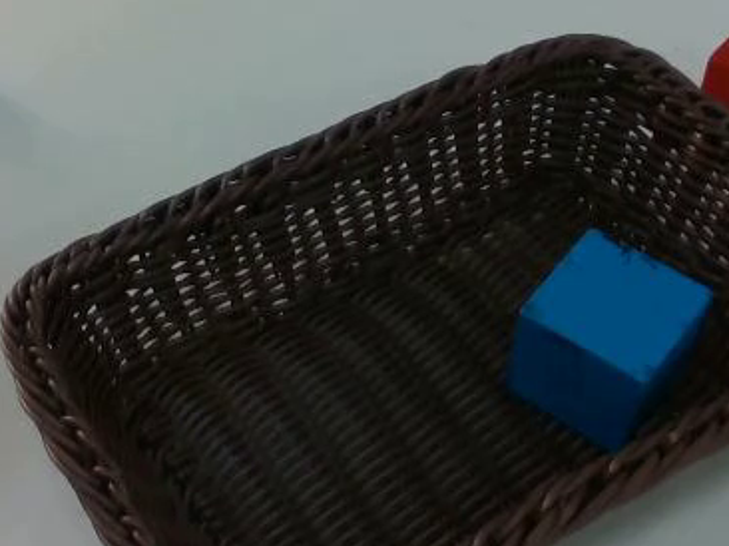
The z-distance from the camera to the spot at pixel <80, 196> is 57.1 cm.
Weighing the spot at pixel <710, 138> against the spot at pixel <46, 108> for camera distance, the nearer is the spot at pixel <710, 138>.
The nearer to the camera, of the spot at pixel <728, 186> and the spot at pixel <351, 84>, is the spot at pixel <728, 186>.
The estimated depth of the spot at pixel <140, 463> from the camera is 44.5 cm.
